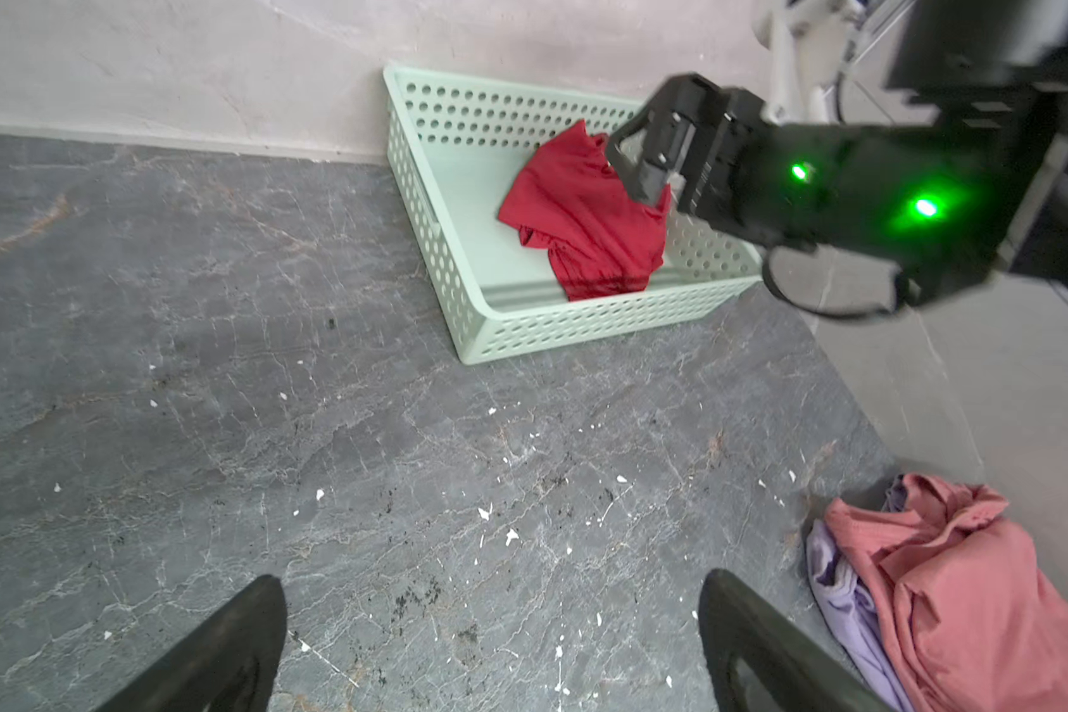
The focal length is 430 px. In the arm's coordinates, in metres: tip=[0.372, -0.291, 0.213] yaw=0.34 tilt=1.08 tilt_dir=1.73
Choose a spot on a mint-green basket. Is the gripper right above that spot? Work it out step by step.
Mint-green basket: at (467, 125)
Where the gripper would land: (382, 646)
Offset right in the picture ~ 0.022 m
Offset up in the picture ~ 0.428 m
Picture right, in the arm's axes = (cos(yaw), sin(yaw)) = (cos(0.34), sin(0.34)) = (0.943, 0.333)
Picture up, in the arm's axes = (-sin(yaw), cos(yaw)) = (-0.333, 0.943)
Move = offset right * picture right + offset up * picture up = 0.022 * (0.943, 0.333) + 0.428 * (-0.333, 0.943) = (-0.122, 0.411) m
Target = tip + move = (0.372, -0.291) + (-0.122, 0.411) = (0.250, 0.120) m
Distance to move = sqrt((-0.122)**2 + 0.411**2) = 0.429 m
Lined up (within 0.02 m)? 0.429 >= 0.02, so no
